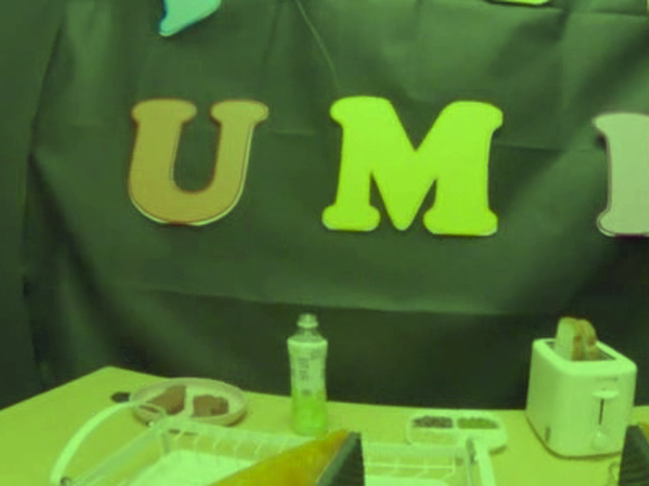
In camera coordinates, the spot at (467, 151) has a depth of 1.014 metres.
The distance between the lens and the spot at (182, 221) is 1.090 metres.
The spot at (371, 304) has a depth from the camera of 1.032 metres.
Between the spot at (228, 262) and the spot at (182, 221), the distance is 0.141 metres.
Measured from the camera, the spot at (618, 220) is 0.949 metres away.
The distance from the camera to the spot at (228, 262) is 1.077 metres.
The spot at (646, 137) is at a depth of 0.938 metres.
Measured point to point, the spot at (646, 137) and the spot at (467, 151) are 0.396 metres apart.
